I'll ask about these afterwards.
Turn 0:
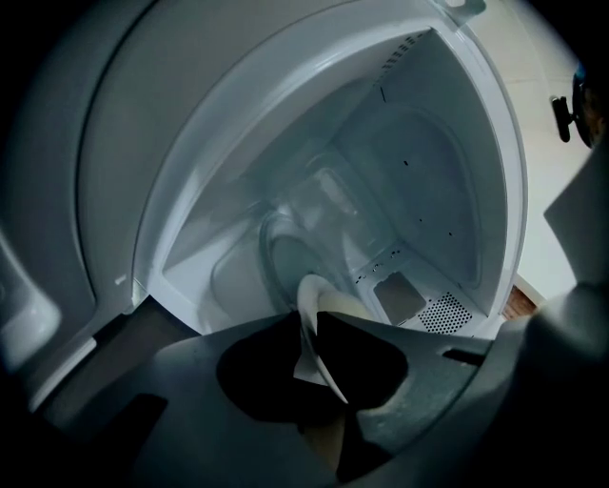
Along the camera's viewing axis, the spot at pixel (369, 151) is 6.9 inches out.
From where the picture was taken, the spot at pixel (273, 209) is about 10.5 inches away.
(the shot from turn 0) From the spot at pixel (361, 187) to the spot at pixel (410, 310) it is 9.8 inches.
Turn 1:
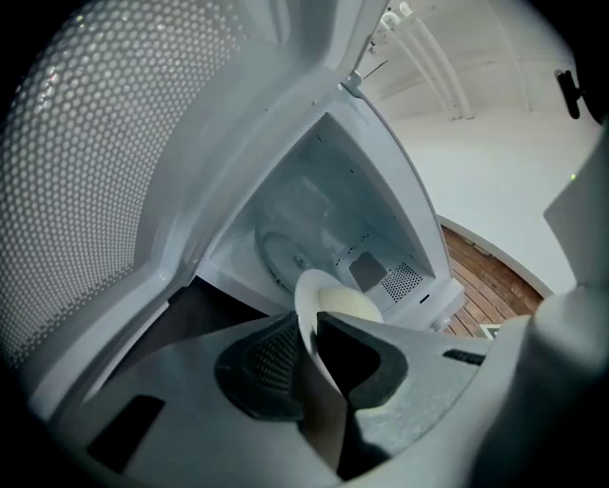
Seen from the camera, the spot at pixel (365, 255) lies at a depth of 14.2 inches.
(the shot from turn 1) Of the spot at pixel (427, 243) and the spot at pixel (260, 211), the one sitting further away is the spot at pixel (260, 211).
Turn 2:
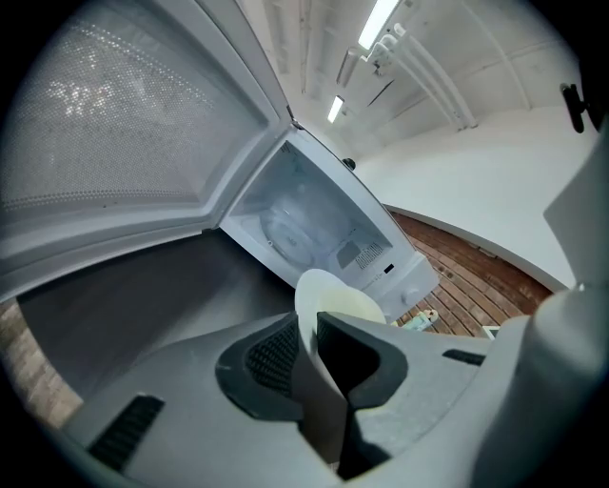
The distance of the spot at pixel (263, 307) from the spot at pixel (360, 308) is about 6.1 inches.
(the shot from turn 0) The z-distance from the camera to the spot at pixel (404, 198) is 7.5 inches.
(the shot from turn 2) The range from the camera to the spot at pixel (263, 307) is 8.8 inches.
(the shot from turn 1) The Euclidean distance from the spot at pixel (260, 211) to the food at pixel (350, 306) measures 11.6 inches.
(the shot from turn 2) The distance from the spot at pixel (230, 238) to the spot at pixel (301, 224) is 11.1 inches.
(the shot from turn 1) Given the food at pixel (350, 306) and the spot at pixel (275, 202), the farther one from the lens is the spot at pixel (275, 202).
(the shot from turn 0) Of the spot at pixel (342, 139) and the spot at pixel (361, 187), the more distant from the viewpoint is the spot at pixel (361, 187).
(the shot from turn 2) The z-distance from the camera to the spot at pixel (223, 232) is 11.0 inches.
